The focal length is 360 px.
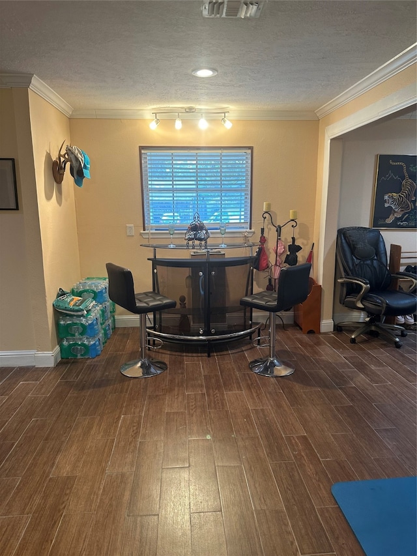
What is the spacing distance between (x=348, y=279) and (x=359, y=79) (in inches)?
74.1

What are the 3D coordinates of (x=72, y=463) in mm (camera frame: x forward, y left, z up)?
(2035, 774, -1054)

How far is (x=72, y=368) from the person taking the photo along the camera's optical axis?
127 inches

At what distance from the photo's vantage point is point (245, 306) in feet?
11.4

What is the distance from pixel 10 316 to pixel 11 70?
6.49ft

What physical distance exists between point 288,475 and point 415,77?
2606 millimetres

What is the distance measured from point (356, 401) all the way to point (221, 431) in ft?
3.54

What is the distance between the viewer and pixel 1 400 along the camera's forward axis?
2693mm

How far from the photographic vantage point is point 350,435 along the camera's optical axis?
227cm

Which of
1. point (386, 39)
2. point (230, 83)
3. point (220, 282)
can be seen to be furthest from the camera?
point (220, 282)

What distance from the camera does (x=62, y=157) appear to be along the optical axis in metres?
3.45

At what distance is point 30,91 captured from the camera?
2.83 m

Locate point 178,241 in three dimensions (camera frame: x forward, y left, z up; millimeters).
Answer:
(4191, 348, 428)

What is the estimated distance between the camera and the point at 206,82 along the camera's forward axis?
9.51 feet

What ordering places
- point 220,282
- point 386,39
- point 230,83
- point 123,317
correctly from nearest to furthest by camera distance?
point 386,39
point 230,83
point 220,282
point 123,317

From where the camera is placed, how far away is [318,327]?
13.3 ft

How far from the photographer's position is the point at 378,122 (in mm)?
2963

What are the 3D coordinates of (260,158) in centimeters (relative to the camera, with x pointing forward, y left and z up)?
(407, -59, 137)

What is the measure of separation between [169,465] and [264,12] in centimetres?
245

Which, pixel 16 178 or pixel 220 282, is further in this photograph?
pixel 220 282

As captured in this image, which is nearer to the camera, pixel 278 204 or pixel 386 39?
pixel 386 39

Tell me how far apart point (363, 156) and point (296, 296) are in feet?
6.91

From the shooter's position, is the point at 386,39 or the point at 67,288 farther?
the point at 67,288
